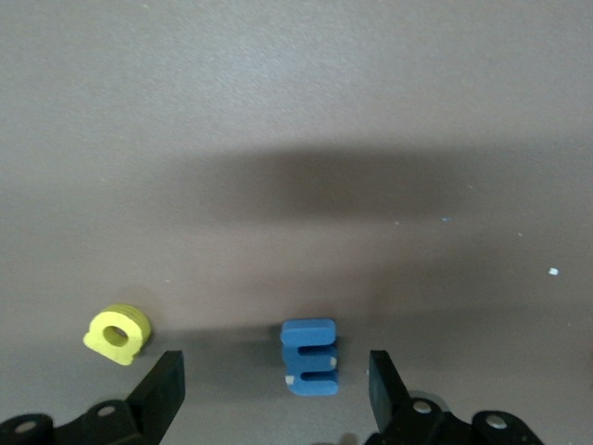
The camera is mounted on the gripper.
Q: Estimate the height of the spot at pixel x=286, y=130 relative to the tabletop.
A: 0.000 m
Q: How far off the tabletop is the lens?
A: 0.144 m
